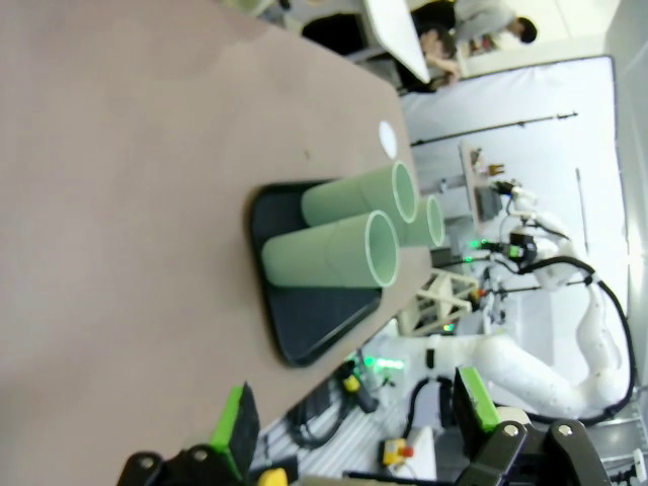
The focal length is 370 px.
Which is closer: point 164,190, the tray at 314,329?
Point 164,190
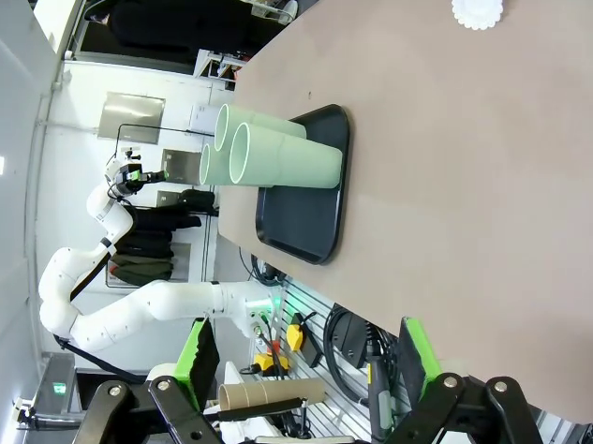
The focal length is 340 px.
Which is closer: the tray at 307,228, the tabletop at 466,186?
The tabletop
